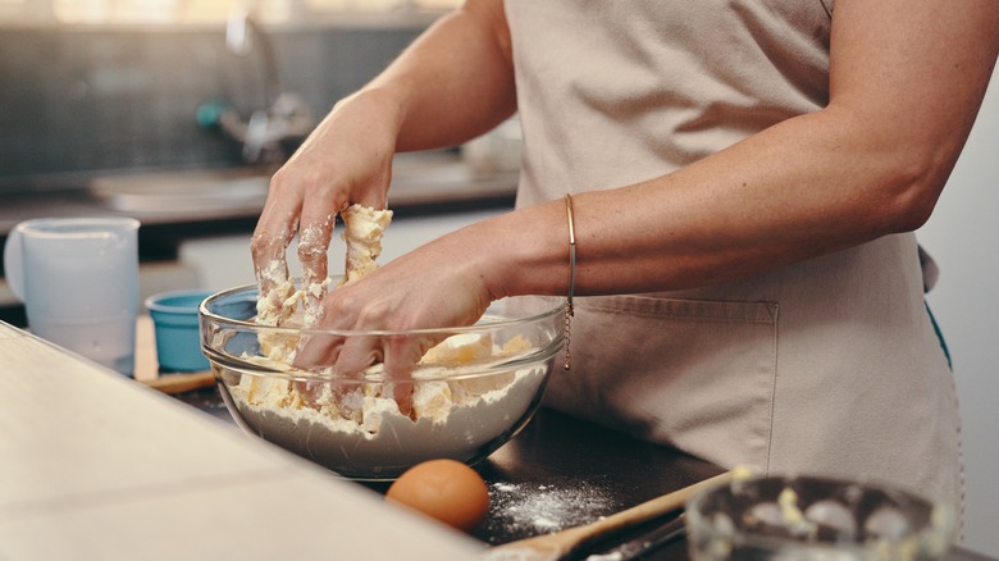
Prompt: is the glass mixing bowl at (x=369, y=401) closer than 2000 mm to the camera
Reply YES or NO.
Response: YES

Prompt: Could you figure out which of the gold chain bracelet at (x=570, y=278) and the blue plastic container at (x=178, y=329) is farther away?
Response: Probably the blue plastic container.

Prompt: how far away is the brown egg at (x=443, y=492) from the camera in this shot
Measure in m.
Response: 0.949 m.

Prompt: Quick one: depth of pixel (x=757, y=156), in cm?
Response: About 106.4 cm.

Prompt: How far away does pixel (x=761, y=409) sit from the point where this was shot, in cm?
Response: I'd estimate 118.3 cm.

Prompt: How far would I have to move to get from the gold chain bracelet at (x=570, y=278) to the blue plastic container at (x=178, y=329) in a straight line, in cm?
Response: Estimated: 39.5 cm.

